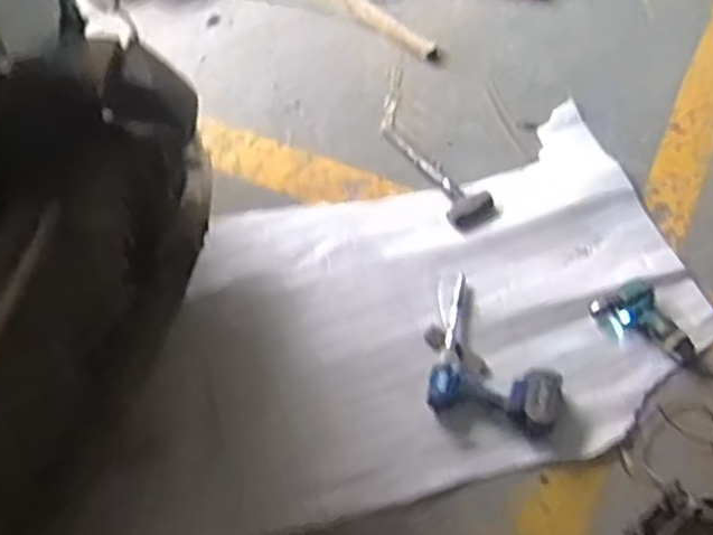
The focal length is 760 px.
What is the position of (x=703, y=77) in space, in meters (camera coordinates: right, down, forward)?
(0.870, -0.476, 1.882)

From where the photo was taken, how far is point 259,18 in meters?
2.148

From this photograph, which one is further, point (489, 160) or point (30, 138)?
point (489, 160)

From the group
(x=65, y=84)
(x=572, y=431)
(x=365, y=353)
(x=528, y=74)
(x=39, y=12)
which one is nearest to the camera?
(x=65, y=84)

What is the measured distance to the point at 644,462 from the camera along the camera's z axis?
146.5 cm

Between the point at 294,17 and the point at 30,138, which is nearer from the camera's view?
the point at 30,138

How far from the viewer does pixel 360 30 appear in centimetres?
204.5

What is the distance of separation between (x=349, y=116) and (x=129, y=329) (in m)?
0.893

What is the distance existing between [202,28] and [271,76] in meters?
0.286

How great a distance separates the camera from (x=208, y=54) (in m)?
2.116

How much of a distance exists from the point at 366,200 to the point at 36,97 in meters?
0.875

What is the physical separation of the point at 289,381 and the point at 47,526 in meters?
0.560

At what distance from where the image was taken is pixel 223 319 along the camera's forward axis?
167.1cm

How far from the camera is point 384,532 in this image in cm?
150.5

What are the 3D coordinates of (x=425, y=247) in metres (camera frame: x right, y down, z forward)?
(0.157, -0.044, 1.725)

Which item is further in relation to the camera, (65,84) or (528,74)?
(528,74)

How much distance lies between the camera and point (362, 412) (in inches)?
62.51

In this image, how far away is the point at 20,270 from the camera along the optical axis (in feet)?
3.621

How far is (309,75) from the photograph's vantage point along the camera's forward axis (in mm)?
2007

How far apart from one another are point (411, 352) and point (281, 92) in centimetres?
82.0

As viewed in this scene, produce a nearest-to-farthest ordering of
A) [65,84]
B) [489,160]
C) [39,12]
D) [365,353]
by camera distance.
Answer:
1. [65,84]
2. [39,12]
3. [365,353]
4. [489,160]

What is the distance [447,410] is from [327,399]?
10.34 inches

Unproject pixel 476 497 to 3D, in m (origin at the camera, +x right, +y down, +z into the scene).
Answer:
(0.235, 0.450, 1.487)
